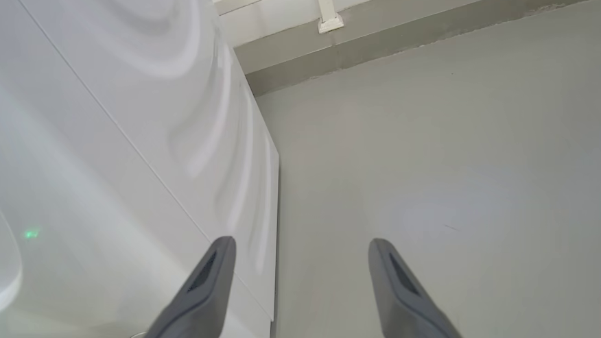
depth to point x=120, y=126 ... 216 mm.
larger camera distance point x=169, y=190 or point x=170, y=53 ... Point x=170, y=53.
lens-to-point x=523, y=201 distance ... 421 mm.
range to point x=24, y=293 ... 256 mm.
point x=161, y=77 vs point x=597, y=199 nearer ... Point x=161, y=77.
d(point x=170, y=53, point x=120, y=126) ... 115 mm.
